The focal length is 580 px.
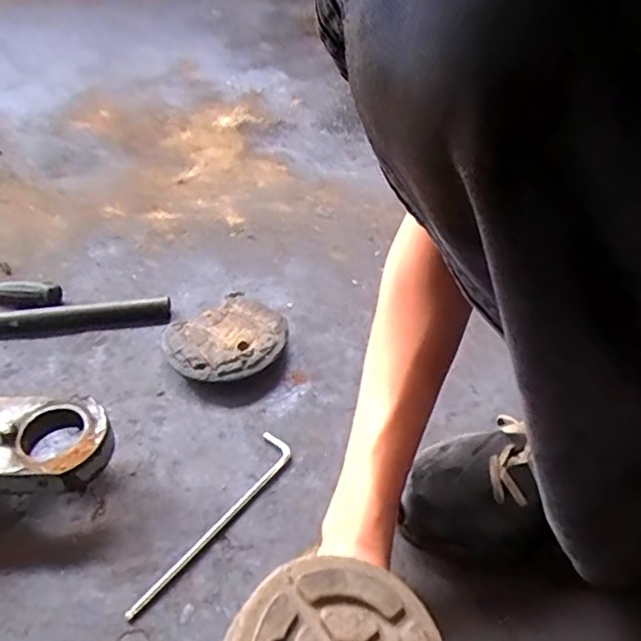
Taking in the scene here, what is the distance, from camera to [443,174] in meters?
0.163

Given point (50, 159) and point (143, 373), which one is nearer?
point (143, 373)

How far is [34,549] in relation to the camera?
465 mm

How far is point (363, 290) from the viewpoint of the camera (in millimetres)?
693

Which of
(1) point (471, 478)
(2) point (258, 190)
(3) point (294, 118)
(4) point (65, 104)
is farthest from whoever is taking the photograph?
(4) point (65, 104)

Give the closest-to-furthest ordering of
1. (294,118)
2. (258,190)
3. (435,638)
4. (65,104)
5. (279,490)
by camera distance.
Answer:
(435,638), (279,490), (258,190), (294,118), (65,104)

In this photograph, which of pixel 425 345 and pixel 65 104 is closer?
pixel 425 345

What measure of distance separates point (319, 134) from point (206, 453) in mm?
719

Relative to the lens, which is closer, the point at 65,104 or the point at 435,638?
the point at 435,638

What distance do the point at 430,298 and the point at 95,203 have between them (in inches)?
26.37

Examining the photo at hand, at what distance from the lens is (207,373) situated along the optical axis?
57.2 centimetres

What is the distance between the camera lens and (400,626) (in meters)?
0.302

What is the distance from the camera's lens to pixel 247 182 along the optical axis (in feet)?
3.094

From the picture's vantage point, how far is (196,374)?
57.6cm

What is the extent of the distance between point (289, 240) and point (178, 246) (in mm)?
156

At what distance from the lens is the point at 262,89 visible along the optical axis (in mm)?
1254

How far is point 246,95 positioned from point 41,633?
3.594 ft

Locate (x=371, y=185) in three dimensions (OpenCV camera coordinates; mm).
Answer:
(77, -205, 879)

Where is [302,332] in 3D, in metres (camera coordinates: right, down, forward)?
(-0.020, 0.014, 0.651)

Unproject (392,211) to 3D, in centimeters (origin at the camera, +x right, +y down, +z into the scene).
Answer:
(10.1, -15.2, 80.9)

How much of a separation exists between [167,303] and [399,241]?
0.353m

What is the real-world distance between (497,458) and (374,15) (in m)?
0.367

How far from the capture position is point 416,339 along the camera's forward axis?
398 millimetres
